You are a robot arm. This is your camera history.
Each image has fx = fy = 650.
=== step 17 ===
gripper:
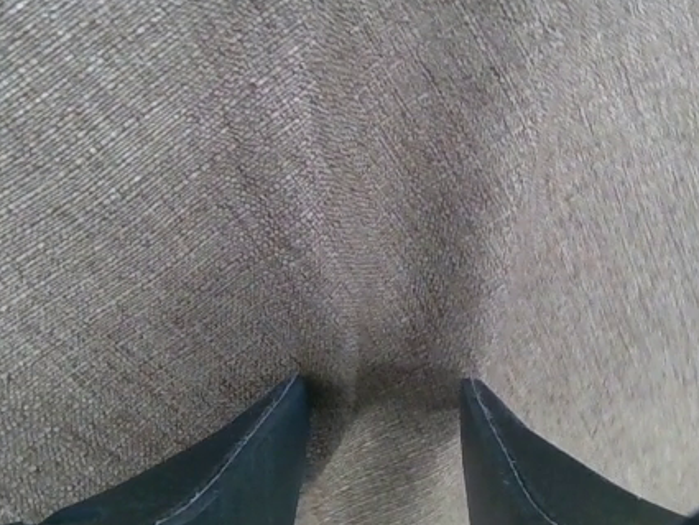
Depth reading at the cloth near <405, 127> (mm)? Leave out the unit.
140
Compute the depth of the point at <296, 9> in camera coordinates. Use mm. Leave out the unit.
127
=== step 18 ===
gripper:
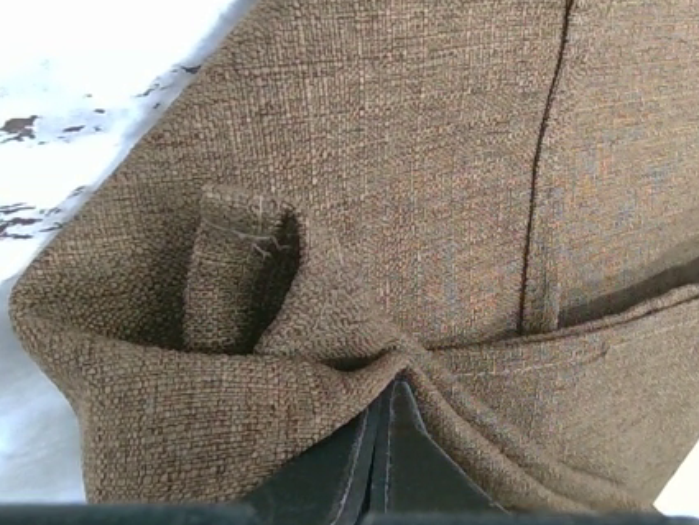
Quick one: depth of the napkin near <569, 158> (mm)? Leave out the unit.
159
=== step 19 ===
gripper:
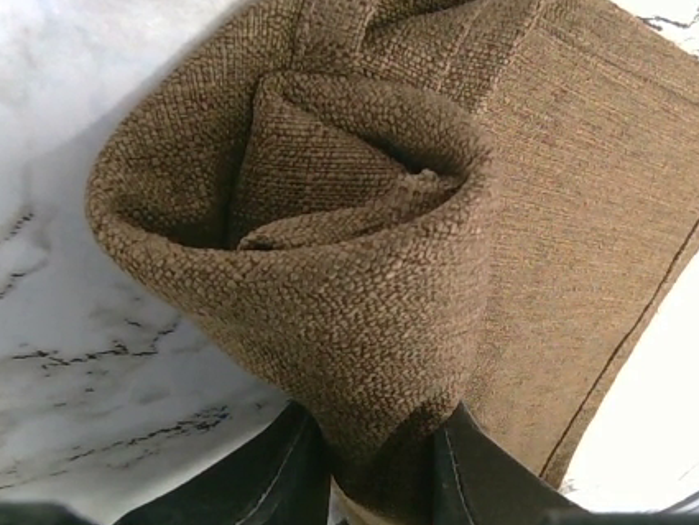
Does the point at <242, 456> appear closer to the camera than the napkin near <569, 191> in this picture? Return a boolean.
true
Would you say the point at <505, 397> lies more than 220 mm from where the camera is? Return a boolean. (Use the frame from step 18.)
false
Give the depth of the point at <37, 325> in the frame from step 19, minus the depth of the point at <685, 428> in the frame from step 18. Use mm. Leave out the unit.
-108
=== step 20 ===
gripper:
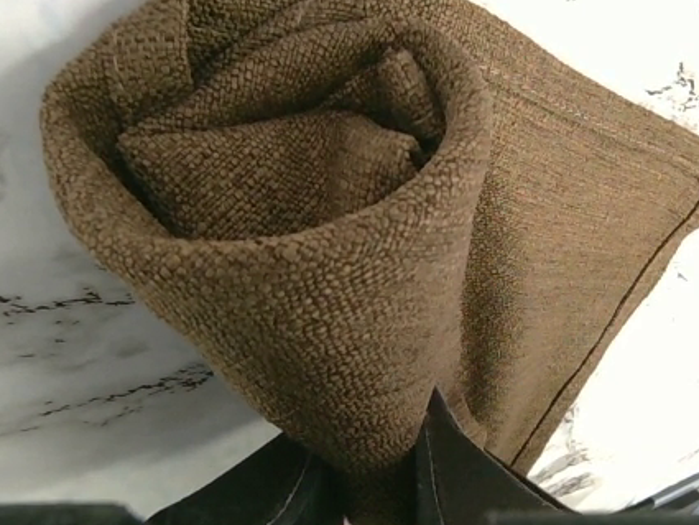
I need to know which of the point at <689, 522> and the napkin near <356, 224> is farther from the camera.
napkin near <356, 224>
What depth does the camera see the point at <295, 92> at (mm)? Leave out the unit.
100
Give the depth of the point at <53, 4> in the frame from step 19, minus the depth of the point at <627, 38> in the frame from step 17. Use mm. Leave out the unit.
-65
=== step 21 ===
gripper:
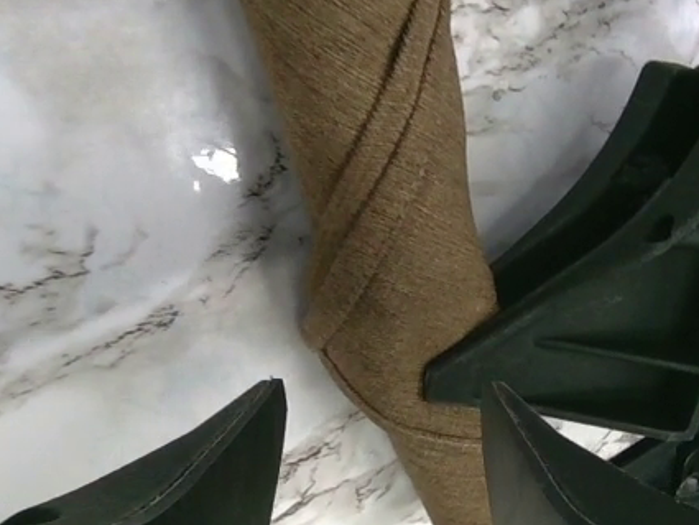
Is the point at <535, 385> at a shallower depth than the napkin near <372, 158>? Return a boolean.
false
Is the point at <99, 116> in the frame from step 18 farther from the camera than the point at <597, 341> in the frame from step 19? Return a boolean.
false
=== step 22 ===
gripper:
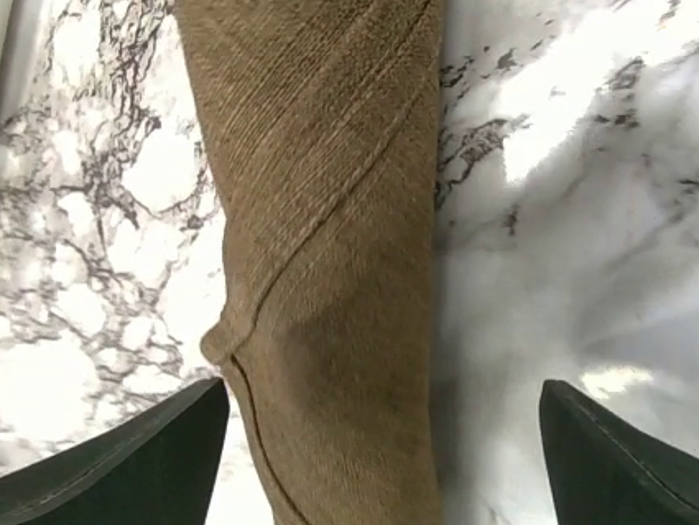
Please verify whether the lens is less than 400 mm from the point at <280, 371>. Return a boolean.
true
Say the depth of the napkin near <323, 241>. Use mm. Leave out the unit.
138
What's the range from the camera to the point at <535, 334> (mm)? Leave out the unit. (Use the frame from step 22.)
159
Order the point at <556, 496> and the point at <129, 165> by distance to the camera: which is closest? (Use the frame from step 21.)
point at <556, 496>
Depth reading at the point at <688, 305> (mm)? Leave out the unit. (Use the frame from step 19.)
257
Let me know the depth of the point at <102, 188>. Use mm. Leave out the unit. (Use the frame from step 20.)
86
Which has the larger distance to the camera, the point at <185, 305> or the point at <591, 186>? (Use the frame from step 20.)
point at <591, 186>
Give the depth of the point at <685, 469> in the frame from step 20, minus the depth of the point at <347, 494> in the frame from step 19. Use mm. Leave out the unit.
295
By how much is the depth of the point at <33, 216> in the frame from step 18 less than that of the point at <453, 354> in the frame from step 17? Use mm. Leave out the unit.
50
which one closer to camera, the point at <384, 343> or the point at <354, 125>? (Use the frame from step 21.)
point at <354, 125>
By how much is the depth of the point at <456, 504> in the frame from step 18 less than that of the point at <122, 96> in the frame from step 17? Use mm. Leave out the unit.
47
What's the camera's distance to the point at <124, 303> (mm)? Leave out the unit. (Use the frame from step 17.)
133
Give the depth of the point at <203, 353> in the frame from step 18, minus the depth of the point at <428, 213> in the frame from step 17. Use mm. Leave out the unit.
-25
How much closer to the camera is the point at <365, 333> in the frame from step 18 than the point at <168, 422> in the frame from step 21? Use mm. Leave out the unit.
60
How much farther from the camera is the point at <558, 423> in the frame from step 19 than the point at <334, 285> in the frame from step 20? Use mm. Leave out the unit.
151
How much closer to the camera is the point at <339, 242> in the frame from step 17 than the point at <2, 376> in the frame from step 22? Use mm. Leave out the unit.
215
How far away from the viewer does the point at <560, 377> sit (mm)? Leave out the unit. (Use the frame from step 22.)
159
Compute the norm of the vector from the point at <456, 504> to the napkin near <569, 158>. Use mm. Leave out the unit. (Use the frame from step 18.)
108
